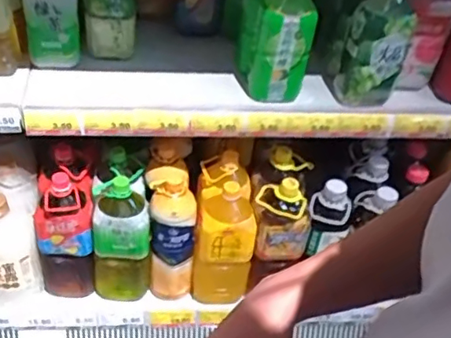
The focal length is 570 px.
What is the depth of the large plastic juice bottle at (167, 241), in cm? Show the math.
Edges: (169, 166), (174, 300)
True size ≈ 27.6 cm
Size in the image = √((174 - 169)² + (300 - 166)²) = 134 px
Depth = focal length × true size / size in the image = 570 × 27.6 / 134 = 117.4 cm
